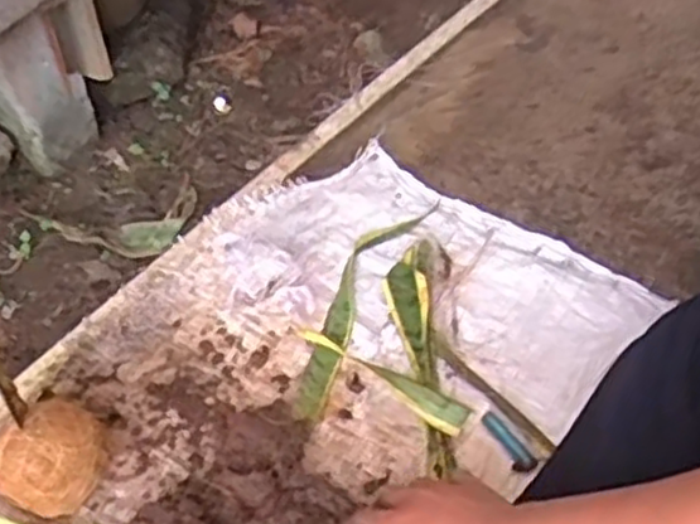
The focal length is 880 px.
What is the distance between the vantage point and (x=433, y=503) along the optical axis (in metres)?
0.614

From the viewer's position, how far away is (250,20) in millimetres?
1046

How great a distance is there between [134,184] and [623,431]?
1.760 feet

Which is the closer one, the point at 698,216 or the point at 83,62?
the point at 83,62

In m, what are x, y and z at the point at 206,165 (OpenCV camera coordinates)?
(-0.151, -0.101, 0.933)

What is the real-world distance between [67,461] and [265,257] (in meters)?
0.264

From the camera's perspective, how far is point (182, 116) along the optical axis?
97.6 centimetres

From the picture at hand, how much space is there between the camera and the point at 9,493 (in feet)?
2.214

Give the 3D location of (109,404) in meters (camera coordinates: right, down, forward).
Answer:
(-0.209, 0.124, 0.774)

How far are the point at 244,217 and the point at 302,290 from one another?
0.114 m

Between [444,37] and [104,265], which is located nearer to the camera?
[104,265]

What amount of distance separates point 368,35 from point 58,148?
0.370 metres

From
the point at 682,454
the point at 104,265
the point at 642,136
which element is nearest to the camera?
the point at 682,454

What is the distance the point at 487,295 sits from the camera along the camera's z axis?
86.1 cm

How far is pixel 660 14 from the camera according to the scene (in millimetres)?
1143

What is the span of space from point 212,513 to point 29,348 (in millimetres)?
250

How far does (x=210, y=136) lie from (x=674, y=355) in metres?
0.551

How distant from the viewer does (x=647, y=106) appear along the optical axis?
40.88 inches

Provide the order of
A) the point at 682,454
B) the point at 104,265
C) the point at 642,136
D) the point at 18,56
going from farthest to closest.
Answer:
the point at 642,136 > the point at 104,265 > the point at 18,56 > the point at 682,454

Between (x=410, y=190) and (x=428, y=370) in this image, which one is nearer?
(x=428, y=370)

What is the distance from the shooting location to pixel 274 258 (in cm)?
83.0

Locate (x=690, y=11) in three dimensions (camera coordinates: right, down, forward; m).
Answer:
(0.449, -0.330, 1.151)

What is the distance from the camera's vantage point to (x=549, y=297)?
866 millimetres
